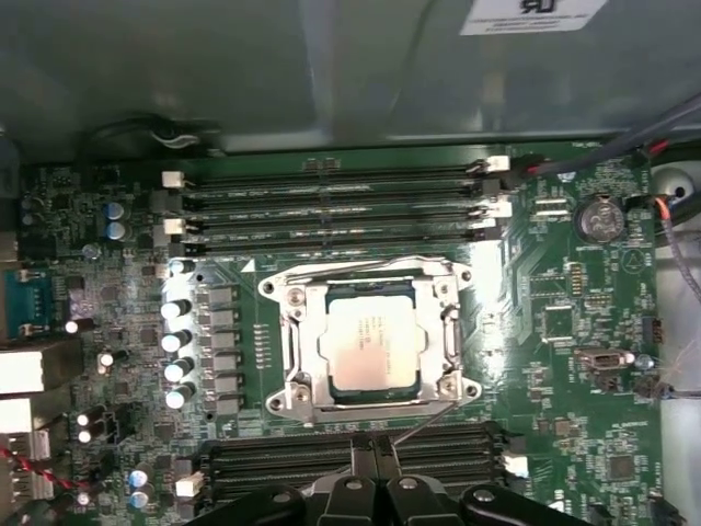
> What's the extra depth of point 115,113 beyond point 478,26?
0.048 meters
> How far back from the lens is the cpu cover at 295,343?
0.201 meters
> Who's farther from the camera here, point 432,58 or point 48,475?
point 48,475
